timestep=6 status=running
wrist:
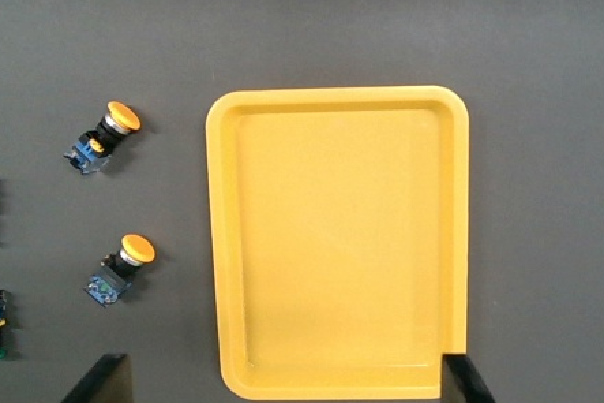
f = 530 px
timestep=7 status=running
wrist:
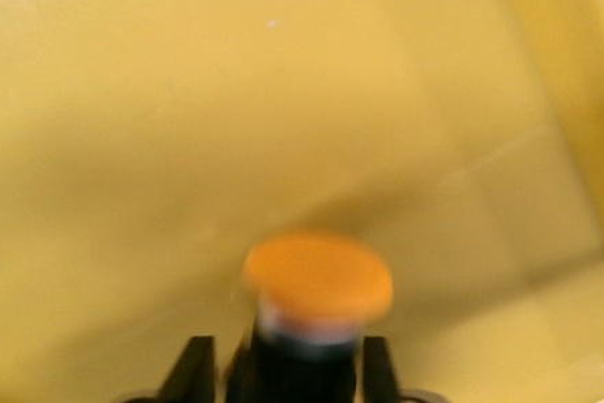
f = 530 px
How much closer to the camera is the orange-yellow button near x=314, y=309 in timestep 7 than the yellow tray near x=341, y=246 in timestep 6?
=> 44.6 cm
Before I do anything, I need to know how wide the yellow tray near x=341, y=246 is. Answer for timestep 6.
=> 26.7 cm
